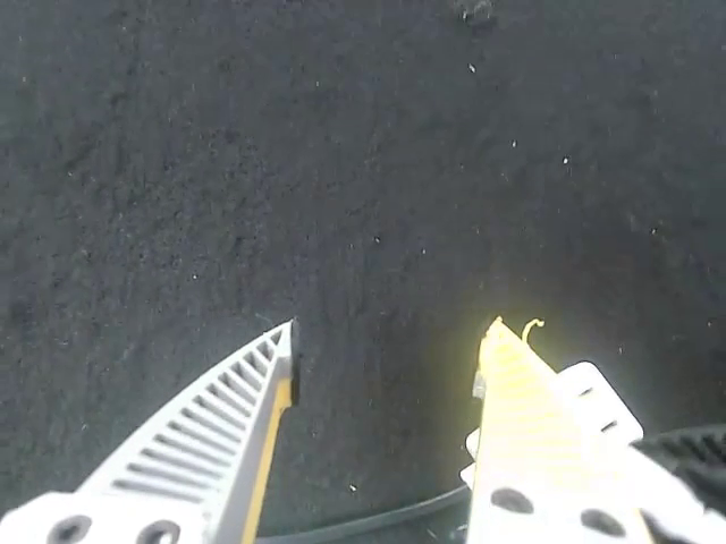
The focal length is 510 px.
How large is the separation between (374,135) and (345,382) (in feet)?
0.38

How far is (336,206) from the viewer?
0.735 ft

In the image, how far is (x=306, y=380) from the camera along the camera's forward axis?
19.2 centimetres

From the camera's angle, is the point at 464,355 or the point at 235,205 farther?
the point at 235,205

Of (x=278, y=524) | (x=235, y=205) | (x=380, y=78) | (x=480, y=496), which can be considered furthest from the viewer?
(x=380, y=78)

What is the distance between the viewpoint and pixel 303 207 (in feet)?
0.73

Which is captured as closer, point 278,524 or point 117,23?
point 278,524

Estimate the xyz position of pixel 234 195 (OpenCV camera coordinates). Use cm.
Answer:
(-5.1, -3.0, 22.7)

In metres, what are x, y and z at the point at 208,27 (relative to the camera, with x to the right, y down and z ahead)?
(-0.075, -0.125, 0.273)

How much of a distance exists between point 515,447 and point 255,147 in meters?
0.19

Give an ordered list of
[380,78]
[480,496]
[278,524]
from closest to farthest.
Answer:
[480,496] → [278,524] → [380,78]

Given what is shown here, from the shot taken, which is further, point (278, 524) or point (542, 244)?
point (542, 244)

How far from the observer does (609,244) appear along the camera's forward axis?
21.4 cm

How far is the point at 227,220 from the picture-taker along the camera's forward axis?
0.22m

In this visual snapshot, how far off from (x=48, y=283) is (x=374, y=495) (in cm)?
15.2

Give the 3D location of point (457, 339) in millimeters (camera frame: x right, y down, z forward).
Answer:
(41, 29, 198)

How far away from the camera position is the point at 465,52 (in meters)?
0.26

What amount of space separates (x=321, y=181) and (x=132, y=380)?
0.11 metres

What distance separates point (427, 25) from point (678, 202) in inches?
5.84

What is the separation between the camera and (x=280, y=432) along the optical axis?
18.5cm

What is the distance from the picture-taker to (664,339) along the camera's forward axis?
0.20m

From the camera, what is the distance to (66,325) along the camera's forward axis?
0.20 meters

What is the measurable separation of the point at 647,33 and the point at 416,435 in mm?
234
